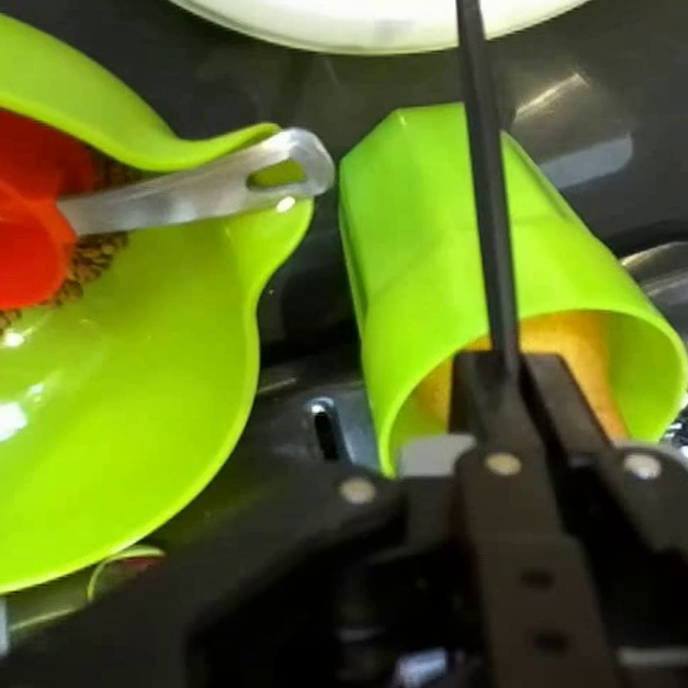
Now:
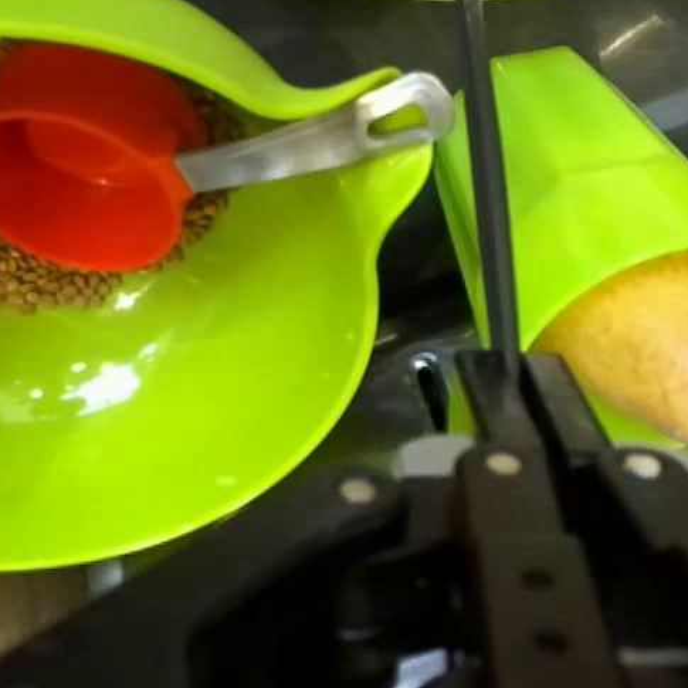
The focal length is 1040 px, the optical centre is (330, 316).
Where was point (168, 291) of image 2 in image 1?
[60, 329]
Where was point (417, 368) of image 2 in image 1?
[314, 412]
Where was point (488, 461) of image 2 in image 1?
on the gripper
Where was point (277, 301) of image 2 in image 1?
[169, 343]
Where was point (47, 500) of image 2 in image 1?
out of view
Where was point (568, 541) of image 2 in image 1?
on the gripper
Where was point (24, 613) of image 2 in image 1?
out of view
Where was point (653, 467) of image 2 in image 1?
on the gripper
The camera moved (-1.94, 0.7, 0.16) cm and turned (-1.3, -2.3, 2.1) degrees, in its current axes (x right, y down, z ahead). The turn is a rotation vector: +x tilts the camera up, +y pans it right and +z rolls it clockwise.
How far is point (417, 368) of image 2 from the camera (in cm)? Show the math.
Match in image 1: (314, 412)
Lens distortion: small
Without the rotation = (314, 412) rotated by (1.3, 2.3, -2.1) degrees = (359, 388)
Shift in x = 359 - 417 = -58 px
Pixels from centre = 359 - 330 = 29 px
Depth = (focal length × move right - pixels from centre × move ahead) / shift = (1040 × (-1.94) - 29 × 0.16) / (-58) = (-2017.6 - 4.64) / (-58) = -2022.24 / (-58) = 34.9 cm
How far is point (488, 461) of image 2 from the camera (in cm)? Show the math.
Match in image 1: it moves with the camera, so can't triangulate
Depth by eye ≈ 12.8 cm
